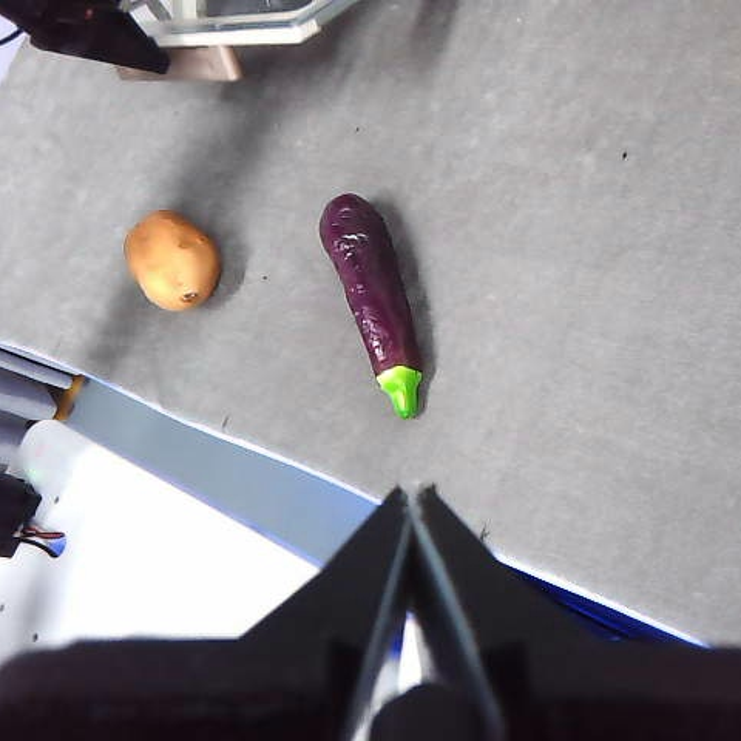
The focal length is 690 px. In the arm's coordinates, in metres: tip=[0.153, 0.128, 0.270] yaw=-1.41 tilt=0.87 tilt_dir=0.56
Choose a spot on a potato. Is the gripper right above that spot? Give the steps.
Potato: at (173, 261)
Spot straight below the gripper: (630, 609)
Gap right in the picture ≈ -0.291 m
Gap up in the picture ≈ 0.247 m
Picture right, in the arm's axes = (cos(yaw), sin(yaw)) = (cos(-1.41), sin(-1.41)) = (0.160, -0.987)
Picture up, in the arm's axes = (-sin(yaw), cos(yaw)) = (0.987, 0.160)
Move = gap right × picture right + gap up × picture up = -0.291 × (0.160, -0.987) + 0.247 × (0.987, 0.160) = (0.197, 0.327) m
Target = tip + move = (0.153, 0.128) + (0.197, 0.327) = (0.350, 0.455) m
Length of the move = √(0.197² + 0.327²) = 0.382 m
Lined up (within 0.02 m)? 0.382 ≥ 0.02, so no
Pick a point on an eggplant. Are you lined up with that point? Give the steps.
Eggplant: at (372, 297)
Spot straight below the gripper: (630, 609)
Gap right in the picture ≈ -0.133 m
Gap up in the picture ≈ 0.191 m
Picture right, in the arm's axes = (cos(yaw), sin(yaw)) = (cos(-1.41), sin(-1.41)) = (0.160, -0.987)
Picture up, in the arm's axes = (-sin(yaw), cos(yaw)) = (0.987, 0.160)
Move = gap right × picture right + gap up × picture up = -0.133 × (0.160, -0.987) + 0.191 × (0.987, 0.160) = (0.167, 0.162) m
Target = tip + move = (0.153, 0.128) + (0.167, 0.162) = (0.320, 0.290) m
Length of the move = √(0.167² + 0.162²) = 0.233 m
Lined up (within 0.02 m)? 0.233 ≥ 0.02, so no
